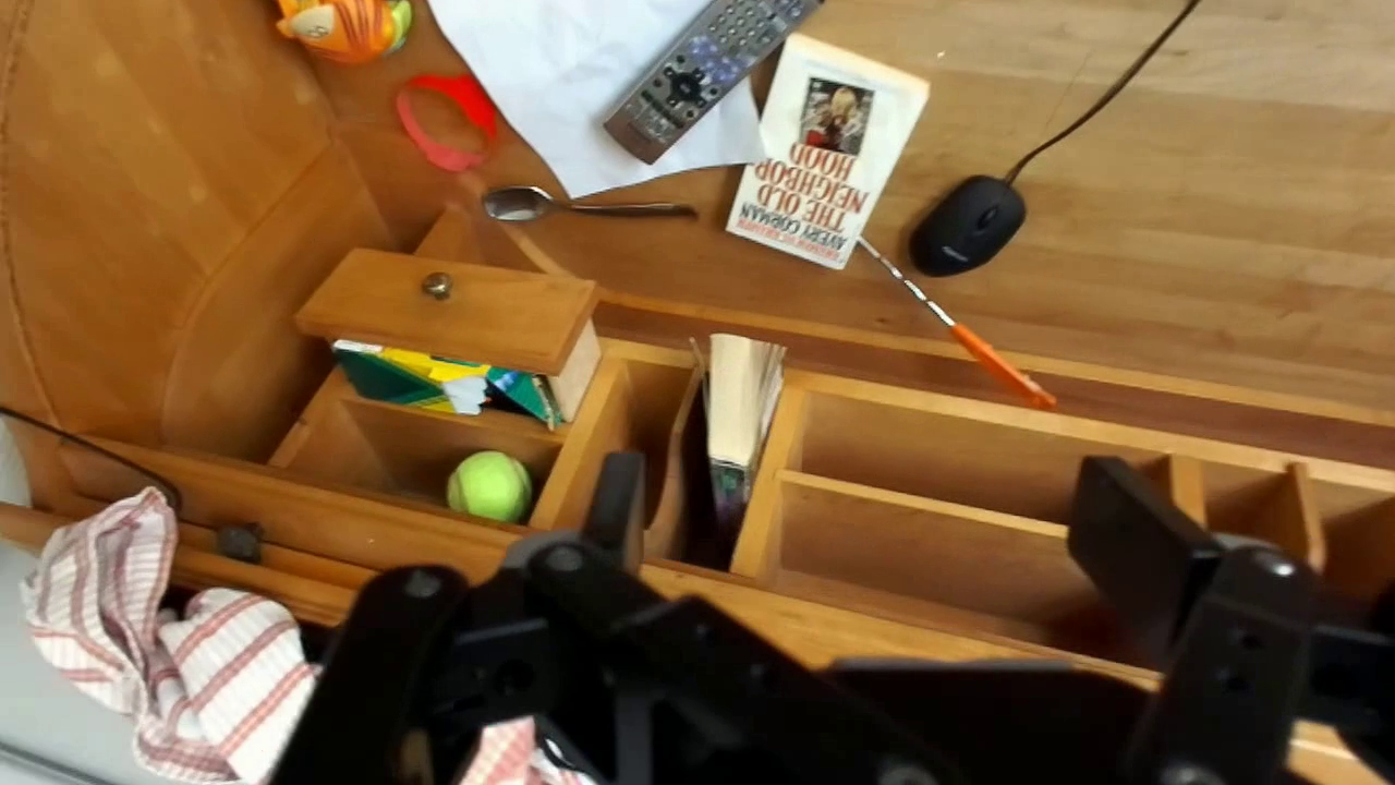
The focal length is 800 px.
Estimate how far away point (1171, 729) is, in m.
0.07
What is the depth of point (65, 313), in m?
0.53
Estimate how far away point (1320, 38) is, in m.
0.47
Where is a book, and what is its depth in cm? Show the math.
Position in the image: (845, 105)
Endpoints: (760, 131), (888, 177)
Size in the image = √((888 - 760)² + (177 - 131)²) = 136 px
True size ≈ 10.2 cm
Depth = focal length × true size / size in the image = 800 × 10.2 / 136 = 60.0 cm
